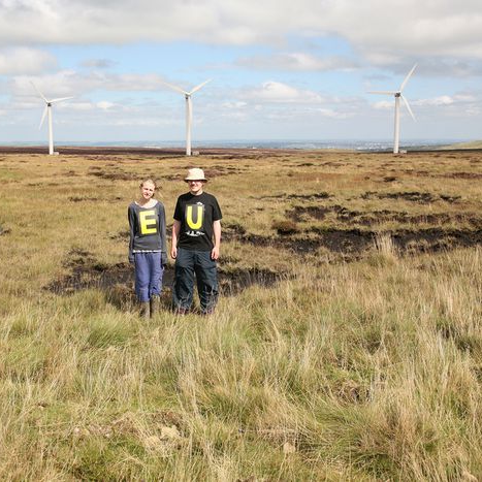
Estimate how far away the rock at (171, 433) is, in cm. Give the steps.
Endpoints: (159, 433), (180, 433)
Physical span ≈ 17.4 cm
Apparent span = 180 - 159 = 21 px
Focal length ≈ 500 px
Distance = focal length * physical span / apparent span = 500 * 17.4 / 21 = 414.3 cm
